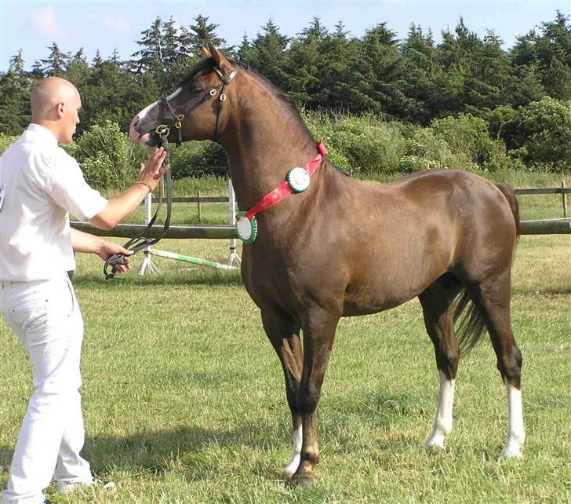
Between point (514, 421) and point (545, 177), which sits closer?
point (514, 421)

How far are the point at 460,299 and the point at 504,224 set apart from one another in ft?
2.11

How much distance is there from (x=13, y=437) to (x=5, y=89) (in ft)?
200

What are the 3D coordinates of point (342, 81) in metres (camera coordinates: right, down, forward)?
(3.99, -11.98, 48.50)

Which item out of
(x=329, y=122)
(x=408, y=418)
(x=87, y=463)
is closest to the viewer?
(x=87, y=463)

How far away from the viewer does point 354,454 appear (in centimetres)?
411

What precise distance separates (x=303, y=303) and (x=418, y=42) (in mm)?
53927

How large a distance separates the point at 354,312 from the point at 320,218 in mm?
631

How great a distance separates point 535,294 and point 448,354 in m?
5.51

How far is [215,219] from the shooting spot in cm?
2072

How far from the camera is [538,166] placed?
117ft

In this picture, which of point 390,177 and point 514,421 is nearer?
point 514,421

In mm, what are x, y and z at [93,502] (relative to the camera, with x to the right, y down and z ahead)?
(-977, 1273, 3518)

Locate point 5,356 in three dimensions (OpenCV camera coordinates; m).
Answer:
(-2.81, 1.05, 6.95)

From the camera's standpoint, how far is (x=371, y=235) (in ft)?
12.5

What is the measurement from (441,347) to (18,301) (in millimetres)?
2688

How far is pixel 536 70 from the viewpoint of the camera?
153 ft

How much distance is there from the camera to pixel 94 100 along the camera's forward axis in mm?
59062

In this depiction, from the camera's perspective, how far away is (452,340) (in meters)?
4.59

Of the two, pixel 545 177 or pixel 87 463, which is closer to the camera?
pixel 87 463

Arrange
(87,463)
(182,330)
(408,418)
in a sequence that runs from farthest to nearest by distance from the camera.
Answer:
(182,330)
(408,418)
(87,463)

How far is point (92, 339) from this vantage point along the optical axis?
7660 millimetres

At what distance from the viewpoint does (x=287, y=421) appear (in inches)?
192
